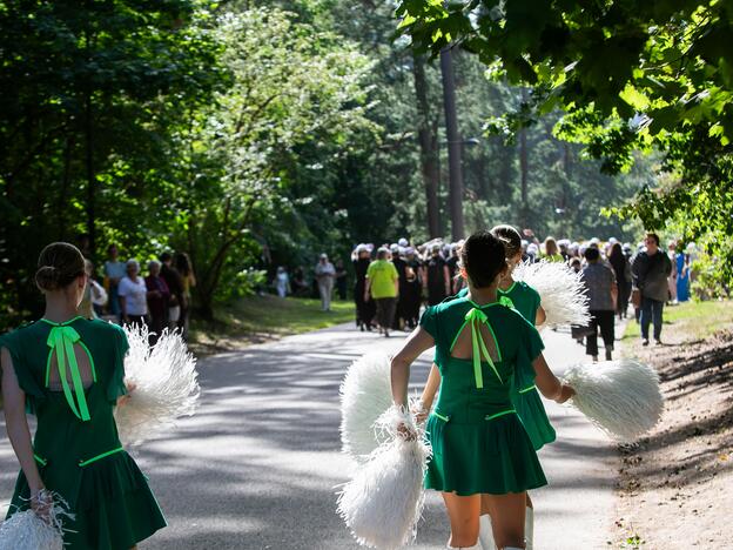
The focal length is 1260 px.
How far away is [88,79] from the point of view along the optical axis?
18724mm

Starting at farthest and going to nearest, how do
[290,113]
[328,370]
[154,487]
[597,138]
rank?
1. [290,113]
2. [328,370]
3. [597,138]
4. [154,487]

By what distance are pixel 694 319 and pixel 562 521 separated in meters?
18.0

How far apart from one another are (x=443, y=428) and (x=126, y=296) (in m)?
15.0

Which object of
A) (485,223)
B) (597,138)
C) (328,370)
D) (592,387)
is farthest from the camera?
(485,223)

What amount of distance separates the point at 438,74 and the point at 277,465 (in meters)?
47.9

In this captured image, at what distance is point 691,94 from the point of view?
23.6 feet

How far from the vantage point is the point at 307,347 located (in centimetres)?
2372

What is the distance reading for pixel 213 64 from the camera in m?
21.1

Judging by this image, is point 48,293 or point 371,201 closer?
point 48,293

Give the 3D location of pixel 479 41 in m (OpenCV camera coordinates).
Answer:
(0.46, -0.95, 5.14)

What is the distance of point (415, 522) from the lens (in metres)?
5.12

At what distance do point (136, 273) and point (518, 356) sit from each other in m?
15.3

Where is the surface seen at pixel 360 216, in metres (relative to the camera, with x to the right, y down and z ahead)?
(-0.29, -2.62, 56.73)

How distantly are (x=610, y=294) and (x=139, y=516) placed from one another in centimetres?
1333

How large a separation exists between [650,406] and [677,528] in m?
1.52

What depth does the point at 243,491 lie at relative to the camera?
29.0 ft

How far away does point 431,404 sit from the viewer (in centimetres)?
570

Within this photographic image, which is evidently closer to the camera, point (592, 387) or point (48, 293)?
point (48, 293)

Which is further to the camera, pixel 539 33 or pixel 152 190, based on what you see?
pixel 152 190

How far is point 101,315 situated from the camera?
61.1 feet

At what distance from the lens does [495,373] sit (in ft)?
16.8

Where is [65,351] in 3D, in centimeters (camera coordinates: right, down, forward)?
(-112, 29, 465)
